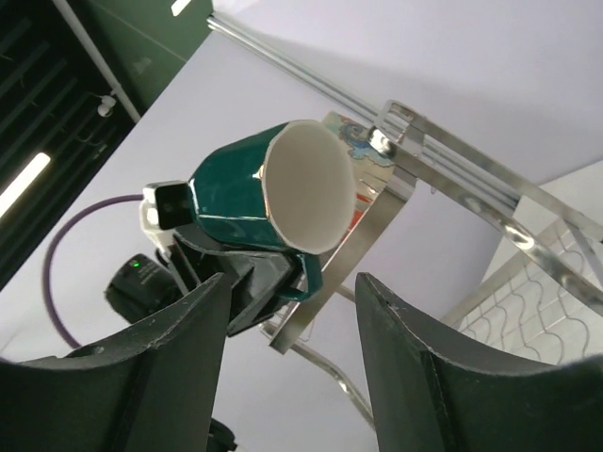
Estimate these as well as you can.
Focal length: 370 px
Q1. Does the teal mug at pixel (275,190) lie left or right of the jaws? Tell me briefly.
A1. Going by the photo, left.

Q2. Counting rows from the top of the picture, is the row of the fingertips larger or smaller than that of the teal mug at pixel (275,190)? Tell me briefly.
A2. The row number is larger for the fingertips.

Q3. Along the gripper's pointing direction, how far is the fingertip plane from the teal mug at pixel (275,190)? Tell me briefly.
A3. Still 3.4 inches.

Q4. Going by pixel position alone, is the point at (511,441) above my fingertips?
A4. No.

